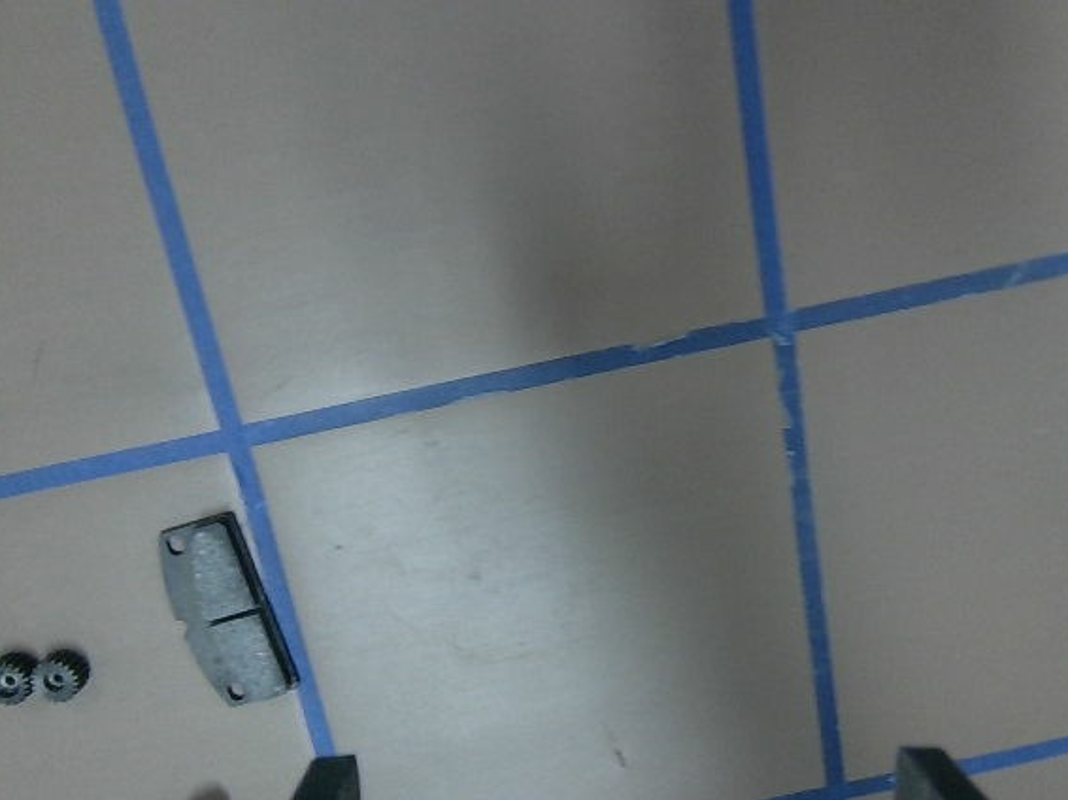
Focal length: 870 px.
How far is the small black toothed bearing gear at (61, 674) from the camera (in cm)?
38.9
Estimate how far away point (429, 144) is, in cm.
35.4
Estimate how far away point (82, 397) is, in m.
0.373
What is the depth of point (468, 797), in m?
0.431
